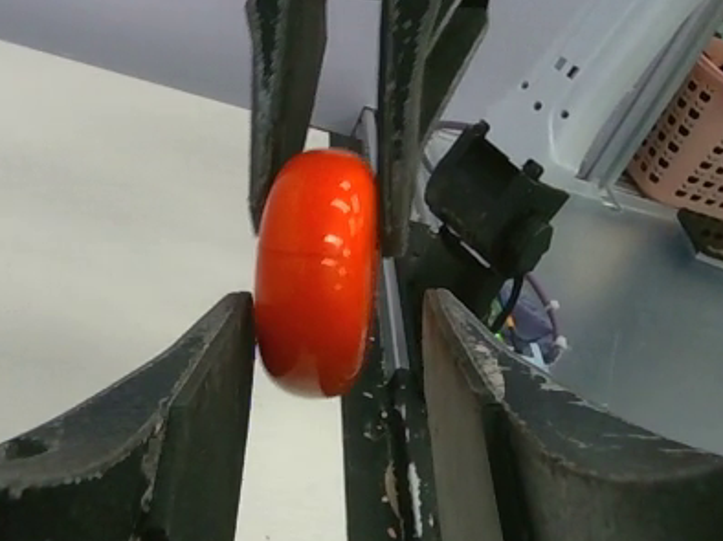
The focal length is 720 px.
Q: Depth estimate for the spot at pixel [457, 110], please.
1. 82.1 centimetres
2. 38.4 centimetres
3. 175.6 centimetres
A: 1
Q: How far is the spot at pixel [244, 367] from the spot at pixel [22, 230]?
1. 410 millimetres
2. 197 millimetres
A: 1
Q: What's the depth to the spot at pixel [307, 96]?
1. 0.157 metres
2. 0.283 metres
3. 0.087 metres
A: 1
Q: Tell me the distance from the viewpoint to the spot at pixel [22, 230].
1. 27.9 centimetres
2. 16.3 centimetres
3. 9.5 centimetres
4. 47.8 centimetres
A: 4
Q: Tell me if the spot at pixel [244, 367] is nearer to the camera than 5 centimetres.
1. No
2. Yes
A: 1
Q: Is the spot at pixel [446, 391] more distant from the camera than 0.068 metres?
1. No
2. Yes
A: 2
